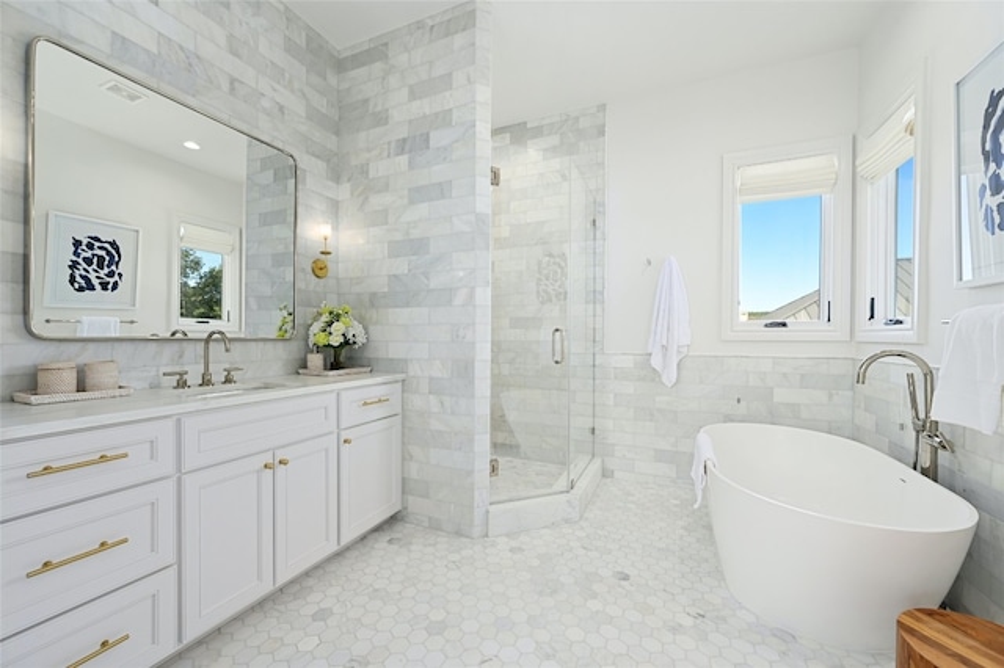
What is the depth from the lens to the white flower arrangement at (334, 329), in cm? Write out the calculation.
Opposite edges: (307, 335), (367, 335)
True size across the view ≈ 35.7 cm
Size in the image = 367 − 307 = 60 px
Focal length ≈ 410 px
Distance from the camera = focal length × true size ÷ size in the image = 410 × 35.7 ÷ 60 = 244.0 cm
